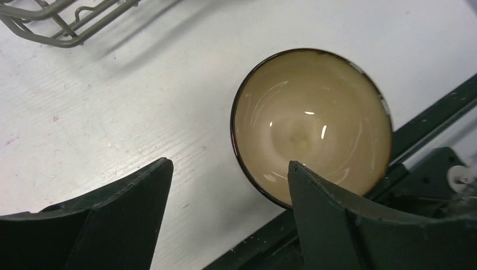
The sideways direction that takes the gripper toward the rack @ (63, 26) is left.
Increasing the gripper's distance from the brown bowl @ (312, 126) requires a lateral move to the left.
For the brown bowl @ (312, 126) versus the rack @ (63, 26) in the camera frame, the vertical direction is down.
